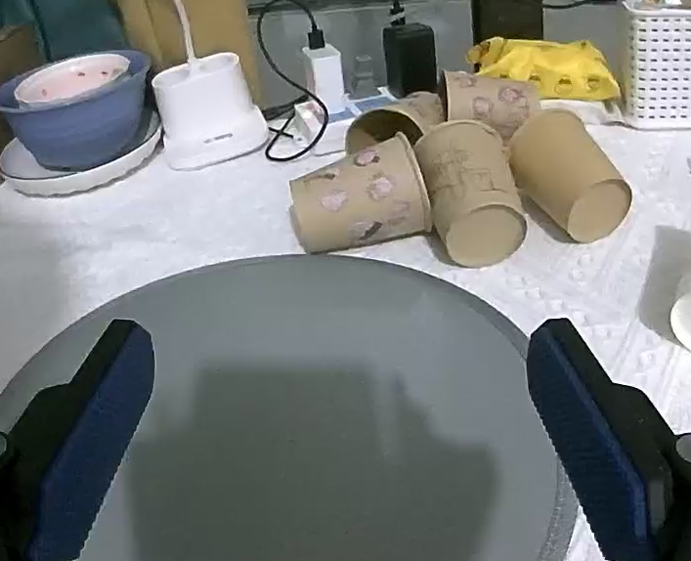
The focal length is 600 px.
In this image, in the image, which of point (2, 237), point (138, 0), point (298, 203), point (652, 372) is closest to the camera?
point (652, 372)

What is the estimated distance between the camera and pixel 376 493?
0.878ft

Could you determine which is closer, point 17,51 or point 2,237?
point 2,237

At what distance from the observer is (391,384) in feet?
1.047

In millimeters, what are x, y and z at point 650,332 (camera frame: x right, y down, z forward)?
(175, 37, 319)

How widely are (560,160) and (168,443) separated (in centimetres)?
30.1

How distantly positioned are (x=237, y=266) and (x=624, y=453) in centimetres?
36.4

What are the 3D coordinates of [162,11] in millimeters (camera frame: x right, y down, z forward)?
(-185, -263, 539)

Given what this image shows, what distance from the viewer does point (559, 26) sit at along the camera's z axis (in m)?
0.618

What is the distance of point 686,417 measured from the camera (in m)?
0.267

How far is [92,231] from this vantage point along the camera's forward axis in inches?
18.70

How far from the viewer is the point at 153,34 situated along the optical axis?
0.561 m

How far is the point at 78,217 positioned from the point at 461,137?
1.092 feet

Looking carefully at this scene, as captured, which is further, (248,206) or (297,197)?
(248,206)

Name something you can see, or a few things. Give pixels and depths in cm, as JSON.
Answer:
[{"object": "grey round mat", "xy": [289, 404], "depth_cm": 31.6}, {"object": "white basket", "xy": [675, 70], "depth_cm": 46.2}, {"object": "white desk lamp", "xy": [207, 109], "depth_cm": 56.6}, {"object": "plate", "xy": [74, 178], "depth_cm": 51.7}]

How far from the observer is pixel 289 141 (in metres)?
0.579

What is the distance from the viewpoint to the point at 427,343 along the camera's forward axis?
1.116ft

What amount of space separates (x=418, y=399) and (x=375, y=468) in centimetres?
4.8
